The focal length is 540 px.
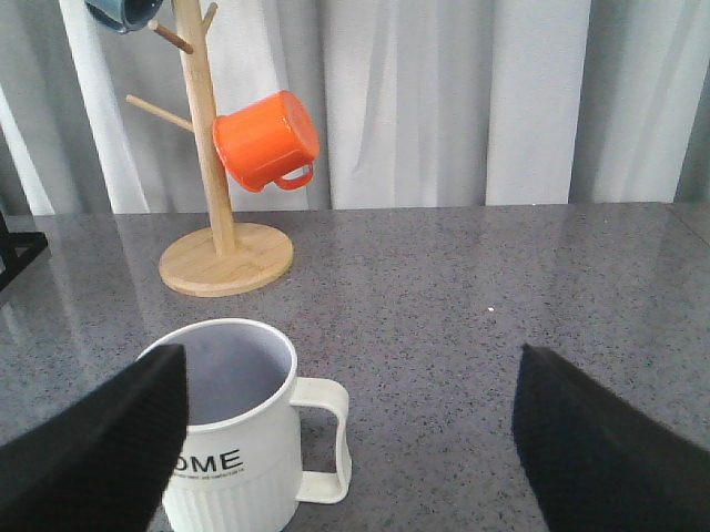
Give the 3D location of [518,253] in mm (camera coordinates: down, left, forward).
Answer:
(0, -167, 548)

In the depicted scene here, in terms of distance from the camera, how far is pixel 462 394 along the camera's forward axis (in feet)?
1.26

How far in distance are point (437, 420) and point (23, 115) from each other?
56.5 cm

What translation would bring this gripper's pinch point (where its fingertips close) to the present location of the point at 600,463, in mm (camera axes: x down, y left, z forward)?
(-3, -32, -40)

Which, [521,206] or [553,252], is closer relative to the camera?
[553,252]

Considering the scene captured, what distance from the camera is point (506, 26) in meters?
0.55

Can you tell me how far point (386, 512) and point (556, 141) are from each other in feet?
1.47

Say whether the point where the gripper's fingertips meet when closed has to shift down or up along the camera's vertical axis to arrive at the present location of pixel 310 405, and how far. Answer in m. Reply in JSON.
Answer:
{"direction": "down", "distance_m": 0.042}

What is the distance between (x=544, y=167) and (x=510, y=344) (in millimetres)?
270

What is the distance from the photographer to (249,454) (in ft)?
0.83

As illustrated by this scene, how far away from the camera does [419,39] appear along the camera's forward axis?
56.2cm

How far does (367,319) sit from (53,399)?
24.1cm

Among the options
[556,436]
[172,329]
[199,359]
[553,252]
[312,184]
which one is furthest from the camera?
[312,184]

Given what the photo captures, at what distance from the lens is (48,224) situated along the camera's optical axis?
0.65 meters

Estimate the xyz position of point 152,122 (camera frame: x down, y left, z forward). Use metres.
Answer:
(-0.153, 0.233, 0.644)

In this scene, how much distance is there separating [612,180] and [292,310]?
0.41 metres

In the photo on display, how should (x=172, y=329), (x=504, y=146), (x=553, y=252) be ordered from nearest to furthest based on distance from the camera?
1. (x=172, y=329)
2. (x=553, y=252)
3. (x=504, y=146)

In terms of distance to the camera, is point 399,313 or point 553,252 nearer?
point 399,313

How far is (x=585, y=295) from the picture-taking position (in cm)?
48.1

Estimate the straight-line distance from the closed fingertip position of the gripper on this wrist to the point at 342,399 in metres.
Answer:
0.16

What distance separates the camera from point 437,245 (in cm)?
56.9

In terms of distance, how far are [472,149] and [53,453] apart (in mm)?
611

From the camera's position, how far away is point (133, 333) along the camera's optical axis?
1.506ft

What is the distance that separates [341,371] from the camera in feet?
1.34

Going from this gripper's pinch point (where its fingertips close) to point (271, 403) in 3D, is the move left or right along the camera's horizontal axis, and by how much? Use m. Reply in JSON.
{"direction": "left", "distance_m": 0.040}

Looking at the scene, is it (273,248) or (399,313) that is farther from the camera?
(273,248)

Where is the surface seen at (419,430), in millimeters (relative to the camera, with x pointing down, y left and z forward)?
(116, -45, 357)
